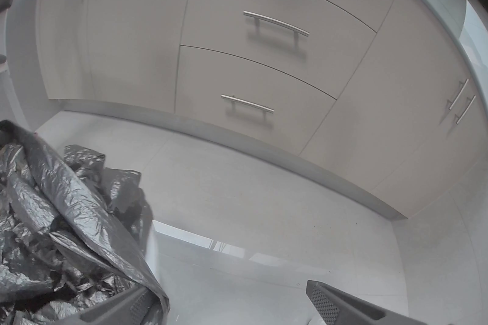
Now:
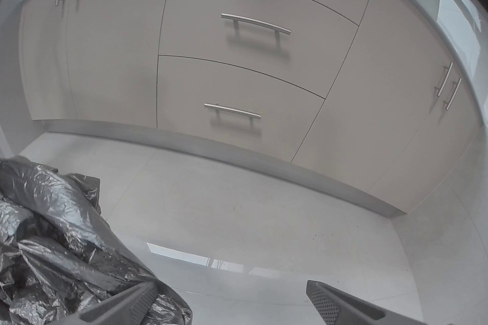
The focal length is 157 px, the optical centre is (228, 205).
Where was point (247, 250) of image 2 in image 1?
[249, 234]
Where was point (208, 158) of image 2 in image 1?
[220, 145]
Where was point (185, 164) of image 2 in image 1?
[198, 150]
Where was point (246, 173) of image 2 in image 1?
[255, 163]
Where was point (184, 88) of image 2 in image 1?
[203, 78]
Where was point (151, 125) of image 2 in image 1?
[168, 110]
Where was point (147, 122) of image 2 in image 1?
[165, 108]
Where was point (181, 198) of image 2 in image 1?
[193, 182]
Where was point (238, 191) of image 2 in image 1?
[247, 179]
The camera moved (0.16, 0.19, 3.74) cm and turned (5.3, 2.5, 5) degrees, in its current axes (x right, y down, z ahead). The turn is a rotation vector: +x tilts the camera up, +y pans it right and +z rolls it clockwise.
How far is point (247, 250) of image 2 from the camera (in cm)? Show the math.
Same point in image 1: (249, 234)
Lens distortion: small
Corrected for the turn = (249, 234) rotated by (-5.3, -2.5, -5) degrees = (246, 247)
Parallax in y = 247 - 250 = -3 px, too small to triangulate
Depth ≈ 38.5 cm
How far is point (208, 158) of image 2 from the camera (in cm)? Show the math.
Same point in image 1: (220, 145)
Lens distortion: small
Corrected for the turn = (220, 145) rotated by (-5.3, -2.5, -5) degrees = (209, 162)
Parallax in y = 162 - 158 = 4 px, too small to triangulate
Depth ≈ 59.0 cm
